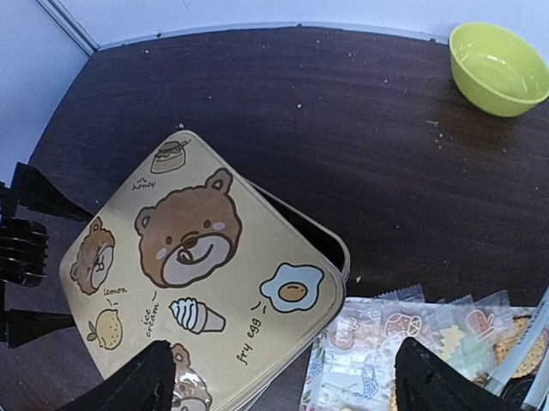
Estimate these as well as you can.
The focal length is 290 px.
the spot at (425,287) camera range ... 20.1 centimetres.
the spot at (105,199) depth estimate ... 31.3 centimetres.
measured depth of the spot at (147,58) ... 39.9 centimetres.
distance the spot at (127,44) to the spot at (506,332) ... 67.3 centimetres.
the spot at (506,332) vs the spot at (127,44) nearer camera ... The spot at (506,332).
